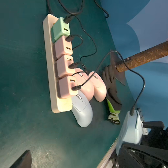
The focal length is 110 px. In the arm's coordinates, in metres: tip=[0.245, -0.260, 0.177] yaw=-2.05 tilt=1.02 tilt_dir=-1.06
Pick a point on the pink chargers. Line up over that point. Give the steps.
Pink chargers: at (64, 66)
Going straight down, the gripper lands at: (18, 138)
Gap right in the image ~ 0.050 m
Gap up in the image ~ 0.132 m
Image right, in the arm's axes = (cos(yaw), sin(yaw)) = (cos(-2.05), sin(-2.05)) = (-0.461, -0.887)
Image up, in the arm's axes = (-sin(yaw), cos(yaw)) = (0.887, -0.461)
Move = gap right * image right + gap up * image up = 0.050 * (-0.461, -0.887) + 0.132 * (0.887, -0.461) = (0.094, -0.105) m
New position = tip + move = (0.245, -0.260) + (0.094, -0.105) = (0.339, -0.365) m
Distance to move = sqrt(0.094**2 + (-0.105)**2) = 0.141 m
Lined up to begin with (within 0.02 m)? 0.141 >= 0.02, so no
